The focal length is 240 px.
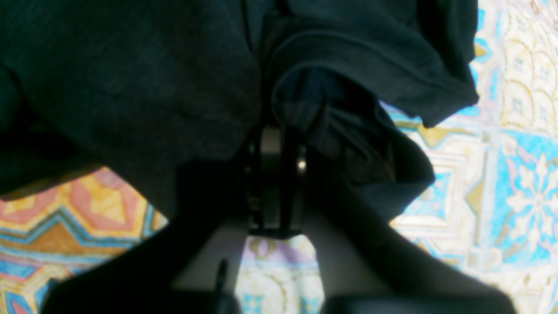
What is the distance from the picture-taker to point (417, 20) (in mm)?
120

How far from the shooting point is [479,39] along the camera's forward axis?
14.4cm

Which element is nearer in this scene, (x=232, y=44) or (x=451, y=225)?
(x=232, y=44)

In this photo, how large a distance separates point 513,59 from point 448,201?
10.1cm

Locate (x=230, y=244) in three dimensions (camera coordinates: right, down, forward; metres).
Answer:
(-0.015, 0.027, 0.075)

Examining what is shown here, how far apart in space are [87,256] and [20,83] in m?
0.08

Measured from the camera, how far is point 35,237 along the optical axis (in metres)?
0.10

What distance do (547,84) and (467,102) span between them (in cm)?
9.1

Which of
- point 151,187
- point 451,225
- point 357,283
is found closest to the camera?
point 357,283

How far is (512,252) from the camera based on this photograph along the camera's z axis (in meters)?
0.15

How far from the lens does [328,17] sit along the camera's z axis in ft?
0.36

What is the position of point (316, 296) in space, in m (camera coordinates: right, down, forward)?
(0.020, 0.075, 0.128)

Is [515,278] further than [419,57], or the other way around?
[515,278]

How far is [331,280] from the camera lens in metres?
0.07

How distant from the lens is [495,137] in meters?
0.15

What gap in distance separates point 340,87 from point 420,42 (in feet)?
0.15

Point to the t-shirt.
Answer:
[130,78]

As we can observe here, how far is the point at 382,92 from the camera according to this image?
114 millimetres
